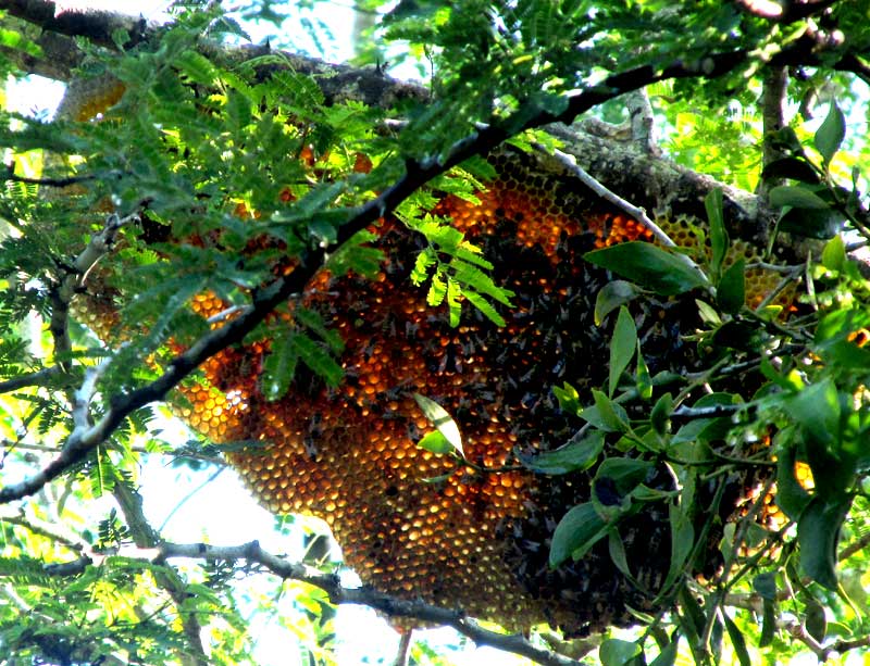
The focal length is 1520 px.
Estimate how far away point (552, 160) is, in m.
0.81
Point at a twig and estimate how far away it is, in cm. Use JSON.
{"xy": [611, 196], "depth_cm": 80.1}
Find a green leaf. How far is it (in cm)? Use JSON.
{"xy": [649, 267], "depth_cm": 64.8}
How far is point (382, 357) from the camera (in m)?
0.84
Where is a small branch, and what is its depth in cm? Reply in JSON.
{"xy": [772, 121], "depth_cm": 81.0}
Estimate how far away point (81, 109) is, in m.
0.86
